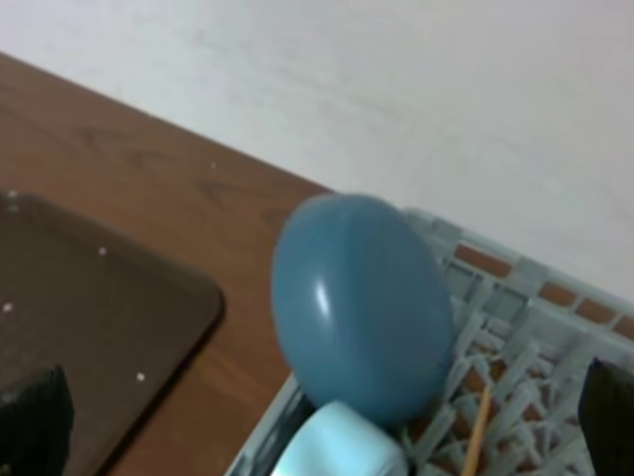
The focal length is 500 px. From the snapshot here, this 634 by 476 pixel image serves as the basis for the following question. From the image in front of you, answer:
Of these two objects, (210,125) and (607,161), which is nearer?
(607,161)

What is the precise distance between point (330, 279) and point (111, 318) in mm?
242

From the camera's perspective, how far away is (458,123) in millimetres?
580

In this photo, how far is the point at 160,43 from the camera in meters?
0.68

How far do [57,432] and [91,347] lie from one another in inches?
15.36

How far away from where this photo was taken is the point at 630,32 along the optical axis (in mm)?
465

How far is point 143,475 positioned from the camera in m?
0.37

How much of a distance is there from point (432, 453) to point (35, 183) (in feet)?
1.73

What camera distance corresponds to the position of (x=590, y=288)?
1.617 ft

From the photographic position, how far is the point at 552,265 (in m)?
0.63

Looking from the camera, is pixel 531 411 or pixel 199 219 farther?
pixel 199 219

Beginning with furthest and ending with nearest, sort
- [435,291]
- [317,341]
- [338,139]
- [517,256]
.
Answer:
[338,139] → [517,256] → [435,291] → [317,341]

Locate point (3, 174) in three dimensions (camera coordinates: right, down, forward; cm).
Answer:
(-37.3, -7.6, 59.2)

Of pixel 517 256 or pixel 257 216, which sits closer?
pixel 517 256

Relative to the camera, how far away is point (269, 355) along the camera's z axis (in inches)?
18.61

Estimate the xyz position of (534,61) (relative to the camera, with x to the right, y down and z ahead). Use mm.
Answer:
(231, -187, 511)

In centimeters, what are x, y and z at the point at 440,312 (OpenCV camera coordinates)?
(10.5, 6.3, 41.8)

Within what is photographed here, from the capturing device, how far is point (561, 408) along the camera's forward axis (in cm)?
9.4

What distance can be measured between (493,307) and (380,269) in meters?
0.24

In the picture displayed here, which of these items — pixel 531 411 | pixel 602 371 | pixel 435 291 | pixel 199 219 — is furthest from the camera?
pixel 199 219

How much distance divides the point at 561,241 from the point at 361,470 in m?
0.46

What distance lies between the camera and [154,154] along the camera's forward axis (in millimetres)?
683

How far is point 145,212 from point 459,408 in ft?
1.34
